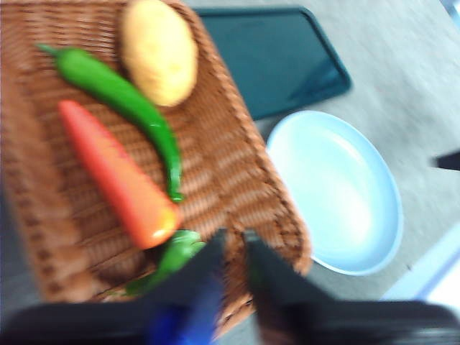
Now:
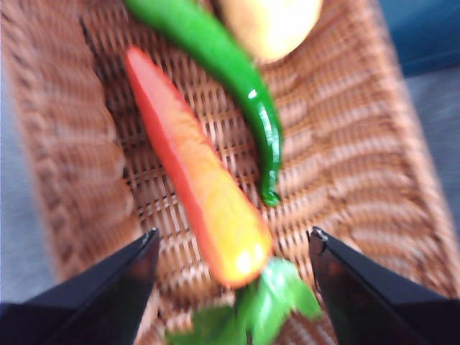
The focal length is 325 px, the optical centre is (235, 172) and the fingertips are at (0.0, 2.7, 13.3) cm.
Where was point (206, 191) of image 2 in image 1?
[130, 187]
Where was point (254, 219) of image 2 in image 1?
[167, 201]
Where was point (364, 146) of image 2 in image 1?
[234, 156]
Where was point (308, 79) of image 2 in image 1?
[194, 119]
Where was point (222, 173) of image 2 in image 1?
[141, 175]
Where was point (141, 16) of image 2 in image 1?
[71, 79]
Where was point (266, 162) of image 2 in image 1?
[171, 172]
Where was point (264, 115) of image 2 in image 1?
[166, 139]
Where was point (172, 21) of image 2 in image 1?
[93, 82]
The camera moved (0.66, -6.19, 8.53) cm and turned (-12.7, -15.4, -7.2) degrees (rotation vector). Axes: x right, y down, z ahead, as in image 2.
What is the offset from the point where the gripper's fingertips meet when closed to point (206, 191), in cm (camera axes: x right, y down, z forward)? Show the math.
Same point in image 1: (130, 187)
Lens distortion: small
Corrected for the turn = (130, 187) rotated by (12.7, 15.4, 7.2) degrees = (223, 108)
Shift in y = 108 - 191 = -83 px
Pixels from centre = 108 - 172 = -64 px
Depth = (focal length × move down - pixels from centre × move ahead) / shift = (325 × (-6.19) - (-64) × 8.53) / (-83) = (-2011.75 - (-545.92)) / (-83) = -1465.83 / (-83) = 17.7 cm
Right of the camera = (x - centre x) × depth / focal length = (206 - 235) × 17.7 / 325 = -1.6 cm
Down from the camera = (y - centre y) × depth / focal length = (191 - 172) × 17.7 / 325 = 1.0 cm
From the fingertips = (right, down, depth) - fingertips = (-1.6, 1.0, 17.7) - (0.0, 2.7, 13.3) = (-1.6, -1.7, 4.4) cm
Would closing now pinch that exact spot? no
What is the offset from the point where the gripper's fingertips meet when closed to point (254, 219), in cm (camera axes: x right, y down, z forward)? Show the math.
Same point in image 1: (167, 201)
Lens distortion: small
Corrected for the turn = (167, 201) rotated by (12.7, 15.4, 7.2) degrees = (257, 125)
Shift in y = 125 - 219 = -94 px
Pixels from centre = 125 - 172 = -47 px
Depth = (focal length × move down - pixels from centre × move ahead) / shift = (325 × (-6.19) - (-47) × 8.53) / (-94) = (-2011.75 - (-400.91)) / (-94) = -1610.84 / (-94) = 17.1 cm
Right of the camera = (x - centre x) × depth / focal length = (254 - 235) × 17.1 / 325 = 1.0 cm
Down from the camera = (y - centre y) × depth / focal length = (219 - 172) × 17.1 / 325 = 2.5 cm
From the fingertips = (right, down, depth) - fingertips = (1.0, 2.5, 17.1) - (0.0, 2.7, 13.3) = (1.0, -0.2, 3.8) cm
Would closing now pinch that exact spot? no
